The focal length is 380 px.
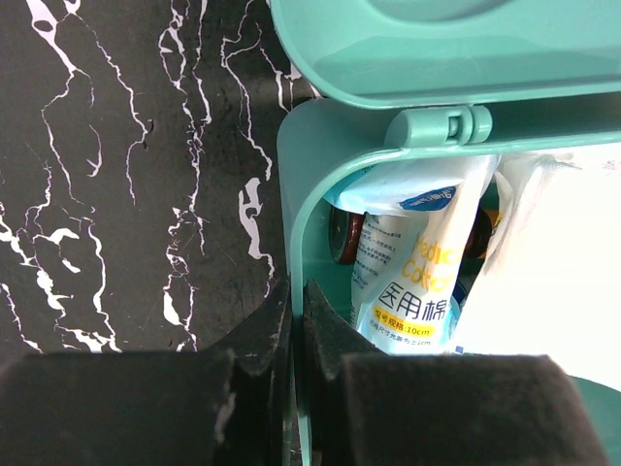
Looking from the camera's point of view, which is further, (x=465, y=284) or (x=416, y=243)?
(x=465, y=284)

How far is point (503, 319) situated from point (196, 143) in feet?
0.570

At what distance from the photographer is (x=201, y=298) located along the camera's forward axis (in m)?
0.247

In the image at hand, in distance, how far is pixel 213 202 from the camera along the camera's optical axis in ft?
0.717

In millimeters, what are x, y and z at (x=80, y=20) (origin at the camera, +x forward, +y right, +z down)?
(172, -102, -98)

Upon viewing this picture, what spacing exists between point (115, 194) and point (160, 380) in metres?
0.202

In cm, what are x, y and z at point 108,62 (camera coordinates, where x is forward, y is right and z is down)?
(18.1, -9.4, -8.3)

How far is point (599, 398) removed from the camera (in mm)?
193

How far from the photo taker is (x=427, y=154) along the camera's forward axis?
0.098m

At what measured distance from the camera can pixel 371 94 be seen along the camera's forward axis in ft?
0.336

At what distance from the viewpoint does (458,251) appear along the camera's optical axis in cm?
14.5

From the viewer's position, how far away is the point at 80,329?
9.67 inches

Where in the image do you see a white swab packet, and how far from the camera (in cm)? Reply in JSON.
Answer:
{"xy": [408, 282], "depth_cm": 15.7}

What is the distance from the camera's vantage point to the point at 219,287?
0.245 m

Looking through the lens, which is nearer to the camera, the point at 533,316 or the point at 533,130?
the point at 533,130

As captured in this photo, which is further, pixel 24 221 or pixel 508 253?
pixel 24 221

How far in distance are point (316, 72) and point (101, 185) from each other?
0.156 meters

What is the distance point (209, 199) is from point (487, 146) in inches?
6.19
